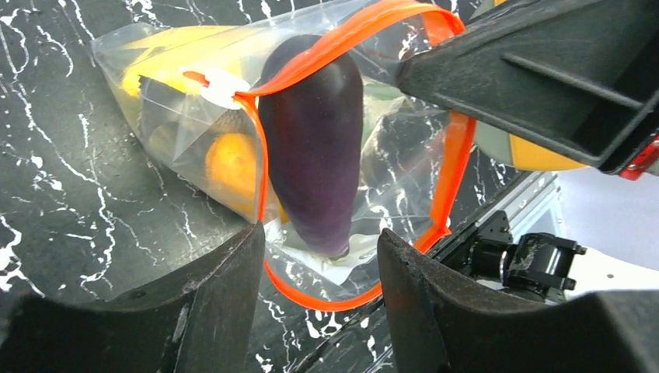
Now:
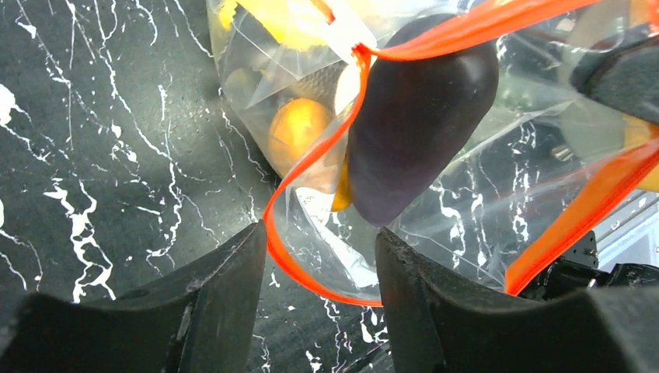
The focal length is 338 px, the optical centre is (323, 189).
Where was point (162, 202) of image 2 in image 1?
[93, 227]
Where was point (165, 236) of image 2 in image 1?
[100, 260]
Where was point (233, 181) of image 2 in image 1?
[165, 199]
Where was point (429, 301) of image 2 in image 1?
on the gripper
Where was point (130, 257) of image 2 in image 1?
[63, 285]
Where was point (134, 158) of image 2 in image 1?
[59, 187]
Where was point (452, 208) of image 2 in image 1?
[378, 204]
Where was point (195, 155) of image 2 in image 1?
[123, 178]
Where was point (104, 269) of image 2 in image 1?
hidden
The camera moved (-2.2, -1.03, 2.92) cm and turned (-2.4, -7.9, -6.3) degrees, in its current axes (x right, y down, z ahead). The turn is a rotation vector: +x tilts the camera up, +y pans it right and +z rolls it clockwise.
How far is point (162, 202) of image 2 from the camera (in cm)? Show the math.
Match in image 1: (93, 227)
Lens distortion: small
With the camera's turn undone = (93, 227) rotated by (2.4, 7.9, 6.3) degrees = (154, 189)
Shift in y = 189 − 202 = -13 px
Pixels from centre = 189 − 189 = 0 px
Depth = (focal length × move down − pixels from centre × move ahead) ÷ shift = (338 × (-1.03) − 0 × 2.92) ÷ (-13) = (-348.14 − 0) ÷ (-13) = -348.14 ÷ (-13) = 26.8 cm
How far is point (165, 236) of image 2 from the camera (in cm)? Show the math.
Match in image 1: (100, 260)
Lens distortion: small
With the camera's turn undone = (100, 260) rotated by (2.4, 7.9, 6.3) degrees = (158, 220)
Shift in y = 220 − 236 = -16 px
Pixels from centre = 220 − 189 = 31 px
Depth = (focal length × move down − pixels from centre × move ahead) ÷ shift = (338 × (-1.03) − 31 × 2.92) ÷ (-16) = (-348.14 − 90.52) ÷ (-16) = -438.66 ÷ (-16) = 27.4 cm
